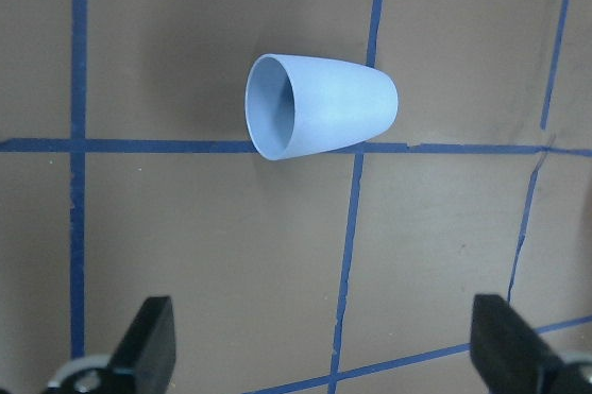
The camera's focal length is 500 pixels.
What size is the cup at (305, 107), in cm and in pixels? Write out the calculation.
Actual size ≈ 12.0 cm
Opposite edges: (246, 107), (396, 107)
Size in the image = 396 - 246 = 150 px
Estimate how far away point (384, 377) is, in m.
0.54
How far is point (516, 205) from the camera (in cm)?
57.3
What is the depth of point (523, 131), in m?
0.55
